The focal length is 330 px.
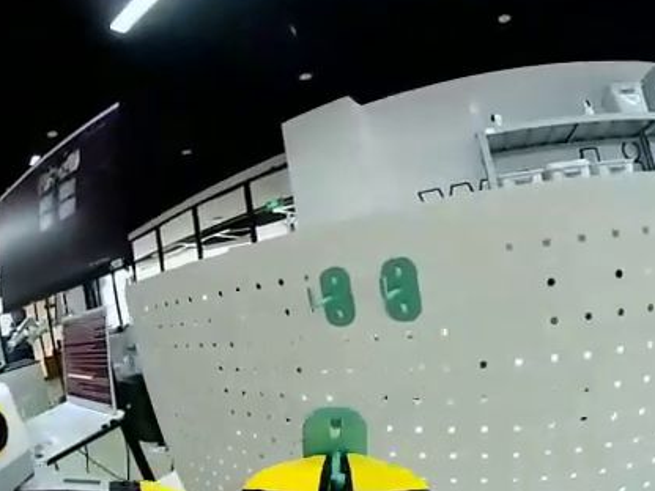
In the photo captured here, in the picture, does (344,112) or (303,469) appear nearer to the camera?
(303,469)

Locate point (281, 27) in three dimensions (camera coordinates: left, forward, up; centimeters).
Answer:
(33.4, 204.8, 161.9)

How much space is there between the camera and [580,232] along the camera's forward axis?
169mm

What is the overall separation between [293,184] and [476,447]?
9.563 feet

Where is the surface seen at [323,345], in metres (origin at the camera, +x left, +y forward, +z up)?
(0.003, 0.260, -0.080)

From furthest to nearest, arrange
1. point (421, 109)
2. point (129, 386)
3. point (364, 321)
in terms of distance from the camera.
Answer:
point (421, 109), point (129, 386), point (364, 321)

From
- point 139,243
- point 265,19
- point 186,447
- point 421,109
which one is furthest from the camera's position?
point 139,243

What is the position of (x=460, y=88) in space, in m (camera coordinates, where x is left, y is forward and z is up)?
(-1.107, 2.474, 1.383)

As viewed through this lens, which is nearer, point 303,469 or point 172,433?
point 303,469

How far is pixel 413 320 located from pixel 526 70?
9.815 ft

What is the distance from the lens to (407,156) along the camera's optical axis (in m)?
2.706

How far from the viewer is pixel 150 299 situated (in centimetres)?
38.4

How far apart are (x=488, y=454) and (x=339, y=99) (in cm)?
303.8

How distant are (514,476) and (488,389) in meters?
0.083

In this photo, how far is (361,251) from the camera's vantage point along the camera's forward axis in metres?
0.243

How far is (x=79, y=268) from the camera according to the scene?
21.65 inches

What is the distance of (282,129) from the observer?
3110mm

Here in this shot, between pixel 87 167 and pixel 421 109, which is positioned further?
pixel 421 109

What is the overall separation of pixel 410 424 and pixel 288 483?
183 mm

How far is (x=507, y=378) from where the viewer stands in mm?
191

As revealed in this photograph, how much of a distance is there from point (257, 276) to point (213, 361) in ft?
0.388

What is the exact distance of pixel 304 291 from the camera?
0.876 ft

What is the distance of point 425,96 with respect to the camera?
2620mm
